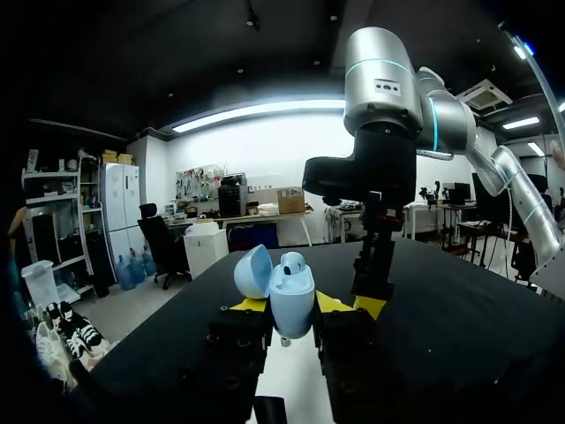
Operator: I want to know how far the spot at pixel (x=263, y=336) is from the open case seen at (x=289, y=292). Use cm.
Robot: About 2.6 cm.
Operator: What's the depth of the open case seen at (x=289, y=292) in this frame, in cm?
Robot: About 8.9 cm.
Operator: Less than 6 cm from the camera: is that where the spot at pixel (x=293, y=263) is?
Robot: No.
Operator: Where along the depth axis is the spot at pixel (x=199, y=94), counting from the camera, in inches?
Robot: About 95.6 in.
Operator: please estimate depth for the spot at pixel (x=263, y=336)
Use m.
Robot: About 0.070 m.
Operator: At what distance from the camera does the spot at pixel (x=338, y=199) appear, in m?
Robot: About 0.181 m.
